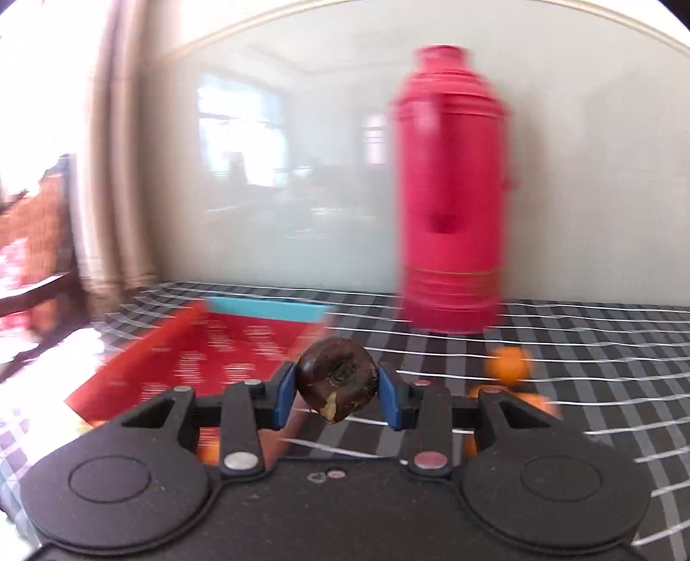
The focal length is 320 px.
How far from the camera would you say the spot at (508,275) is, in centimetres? 46.8
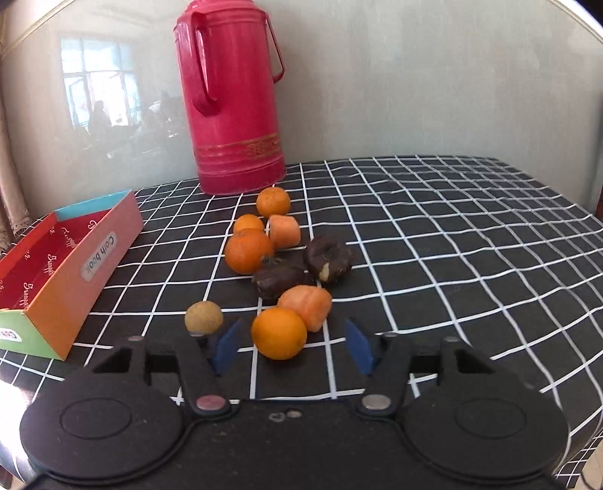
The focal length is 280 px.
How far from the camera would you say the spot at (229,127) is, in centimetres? 36.1
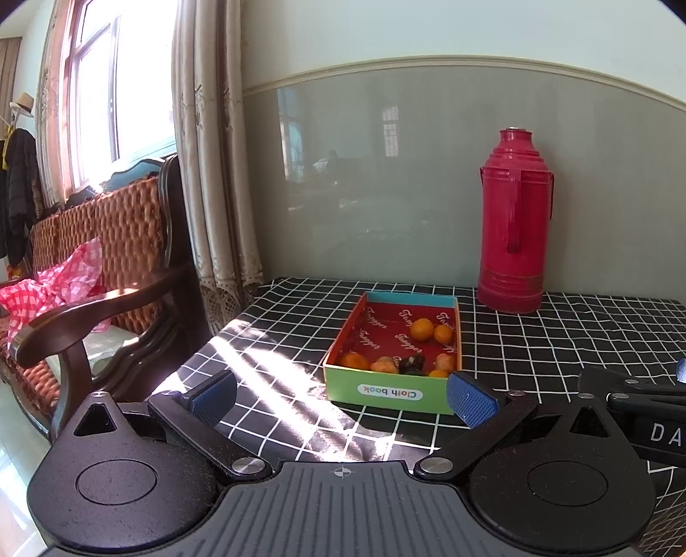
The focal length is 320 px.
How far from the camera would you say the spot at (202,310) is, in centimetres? 89.7
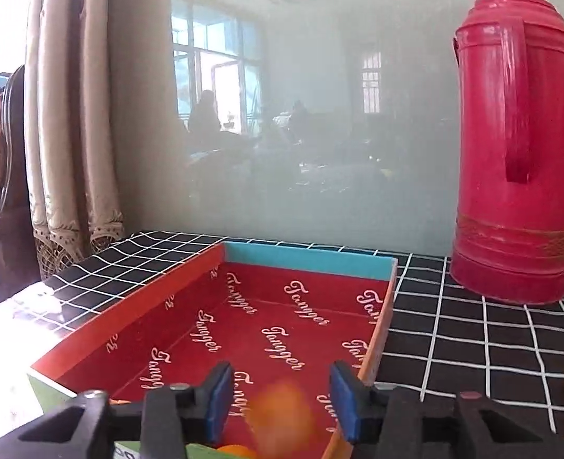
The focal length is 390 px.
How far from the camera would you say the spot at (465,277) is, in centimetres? 39.2
